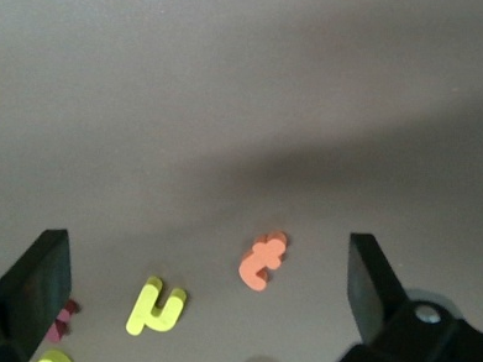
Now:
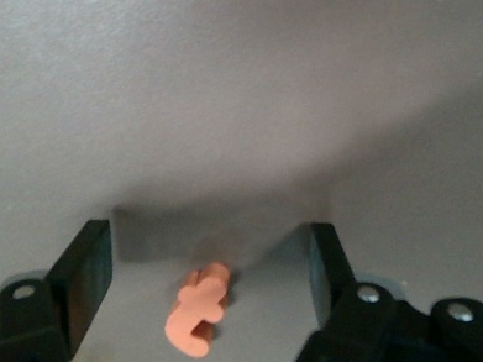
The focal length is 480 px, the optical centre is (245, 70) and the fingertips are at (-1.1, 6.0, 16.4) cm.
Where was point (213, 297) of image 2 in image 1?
[275, 252]
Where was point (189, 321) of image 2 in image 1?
[256, 266]
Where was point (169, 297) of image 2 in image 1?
[244, 248]
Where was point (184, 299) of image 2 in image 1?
[256, 250]
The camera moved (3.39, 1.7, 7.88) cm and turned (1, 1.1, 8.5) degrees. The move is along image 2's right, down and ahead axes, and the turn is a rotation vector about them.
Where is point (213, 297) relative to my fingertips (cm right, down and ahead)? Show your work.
Match in image 1: (275, 252)
Lens distortion: small
Without the rotation = (275, 252) rotated by (-1, -1.1, -8.5) degrees = (293, 256)
Parallax in x = 293 - 213 = 80 px
Pixels from centre = 293 - 245 = 48 px
Depth = (focal length · move right - pixels from centre · move ahead) / parallax = (480 · 3.39 - 48 · 7.88) / 80 = (1627.2 - 378.24) / 80 = 1248.96 / 80 = 15.6 cm
Right of the camera = (x - centre x) · depth / focal length = (213 - 245) · 15.6 / 480 = -1.0 cm
Down from the camera = (y - centre y) · depth / focal length = (297 - 70) · 15.6 / 480 = 7.4 cm
Offset = (right, down, depth) - fingertips = (-1.0, 7.4, 15.6) - (-1.1, 6.0, 16.4) = (0.1, 1.4, -0.8) cm
Between the fingers? maybe
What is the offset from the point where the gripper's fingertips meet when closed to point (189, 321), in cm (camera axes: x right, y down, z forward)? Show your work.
Match in image 1: (256, 266)
Lens distortion: small
Without the rotation = (256, 266) rotated by (-1, -1.1, -8.5) degrees = (277, 273)
Parallax in x = 277 - 189 = 88 px
Pixels from centre = 277 - 245 = 32 px
Depth = (focal length · move right - pixels from centre · move ahead) / parallax = (480 · 3.39 - 32 · 7.88) / 88 = (1627.2 - 252.16) / 88 = 1375.04 / 88 = 15.6 cm
Right of the camera = (x - centre x) · depth / focal length = (189 - 245) · 15.6 / 480 = -1.8 cm
Down from the camera = (y - centre y) · depth / focal length = (321 - 70) · 15.6 / 480 = 8.2 cm
Offset = (right, down, depth) - fingertips = (-1.8, 8.2, 15.6) - (-1.1, 6.0, 16.4) = (-0.7, 2.2, -0.8) cm
Between the fingers? no
